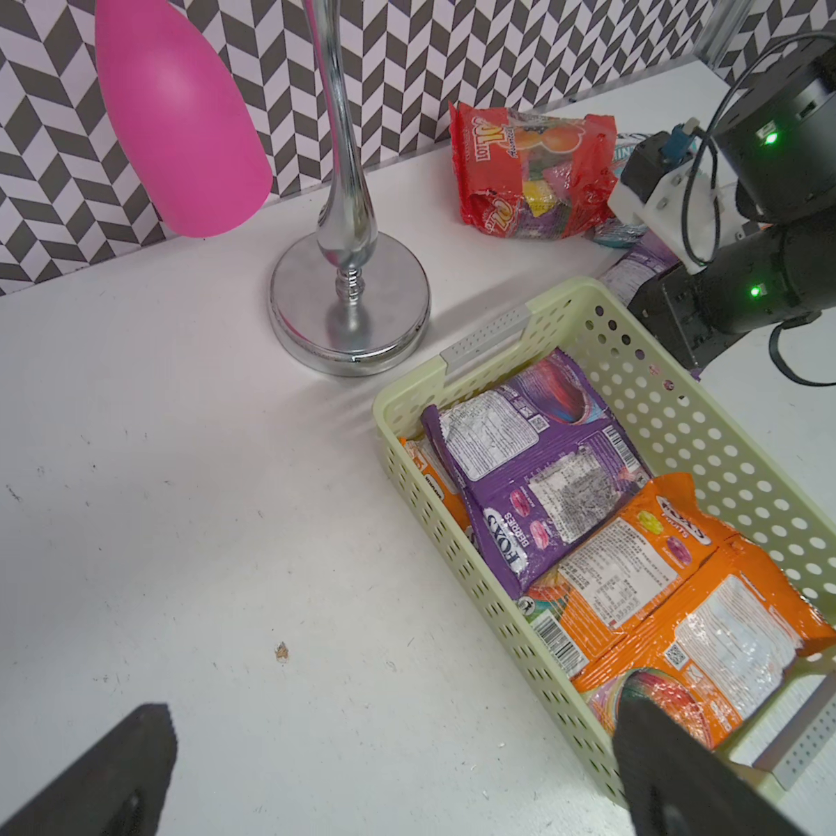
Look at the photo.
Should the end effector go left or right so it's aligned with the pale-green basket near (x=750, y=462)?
right
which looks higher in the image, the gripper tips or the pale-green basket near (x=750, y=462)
the pale-green basket near (x=750, y=462)
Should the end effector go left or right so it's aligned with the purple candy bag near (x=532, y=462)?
right
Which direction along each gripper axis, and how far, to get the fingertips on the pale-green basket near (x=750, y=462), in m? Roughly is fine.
right by 0.25 m, then down by 0.06 m, then forward by 0.22 m
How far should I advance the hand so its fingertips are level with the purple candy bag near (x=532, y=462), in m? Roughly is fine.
0.23 m
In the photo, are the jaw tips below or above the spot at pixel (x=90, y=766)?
above
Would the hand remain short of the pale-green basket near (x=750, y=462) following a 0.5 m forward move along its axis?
no
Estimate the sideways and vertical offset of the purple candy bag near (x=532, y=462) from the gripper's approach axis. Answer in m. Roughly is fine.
right by 0.11 m, then down by 0.07 m
